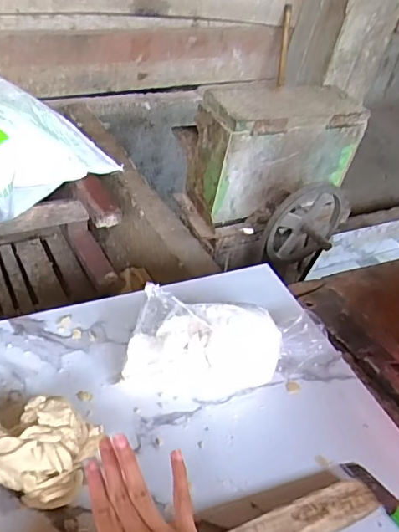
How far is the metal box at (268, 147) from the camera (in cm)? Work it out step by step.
Endpoints: (194, 119), (368, 119)
Actual span ≈ 37.6 cm
Span in pixels = 368 − 194 = 174 px
Focal length ≈ 500 px
Distance = focal length × actual span / span in pixels = 500 × 37.6 / 174 = 108.0 cm
